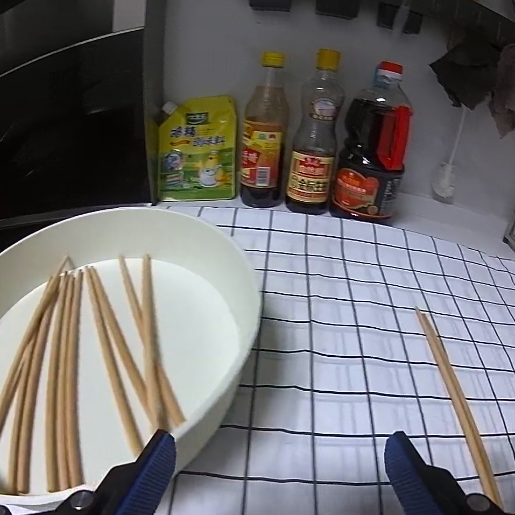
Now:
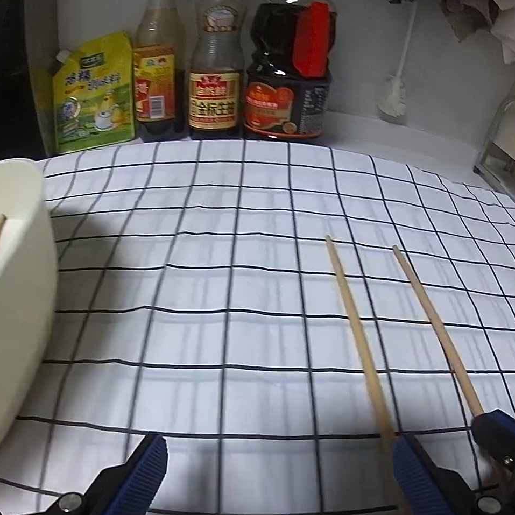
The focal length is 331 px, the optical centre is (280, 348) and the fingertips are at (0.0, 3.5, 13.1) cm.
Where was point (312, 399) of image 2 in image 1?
[421, 415]
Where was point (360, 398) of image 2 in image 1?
[447, 414]
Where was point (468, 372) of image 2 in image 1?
[506, 400]
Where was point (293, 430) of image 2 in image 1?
[413, 433]
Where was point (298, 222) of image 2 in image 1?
[391, 294]
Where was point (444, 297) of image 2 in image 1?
[489, 351]
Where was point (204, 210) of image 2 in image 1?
[323, 278]
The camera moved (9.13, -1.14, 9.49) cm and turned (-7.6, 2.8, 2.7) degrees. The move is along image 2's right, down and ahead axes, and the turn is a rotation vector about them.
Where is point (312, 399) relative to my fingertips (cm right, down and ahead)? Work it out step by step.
Match in image 1: (421, 415)
Lens distortion: too large to triangulate
Depth by eye ≈ 17.3 cm
Right of the camera = (x - centre x) * depth / focal length = (312 - 280) * 17.3 / 331 = 1.7 cm
Down from the camera = (y - centre y) * depth / focal length = (399 - 348) * 17.3 / 331 = 2.7 cm
Offset = (right, down, depth) - fingertips = (1.7, 2.7, 17.3) - (0.0, 3.5, 13.1) = (1.7, -0.8, 4.2) cm
Is that point where the fingertips would close? no
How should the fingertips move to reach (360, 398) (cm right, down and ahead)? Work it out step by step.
Match in image 1: (447, 414)
Lens distortion: too large to triangulate
Depth by eye ≈ 17.6 cm
Right of the camera = (x - centre x) * depth / focal length = (360 - 280) * 17.6 / 331 = 4.3 cm
Down from the camera = (y - centre y) * depth / focal length = (398 - 348) * 17.6 / 331 = 2.7 cm
Offset = (right, down, depth) - fingertips = (4.3, 2.7, 17.6) - (0.0, 3.5, 13.1) = (4.3, -0.8, 4.5) cm
Is that point where the fingertips would close? no
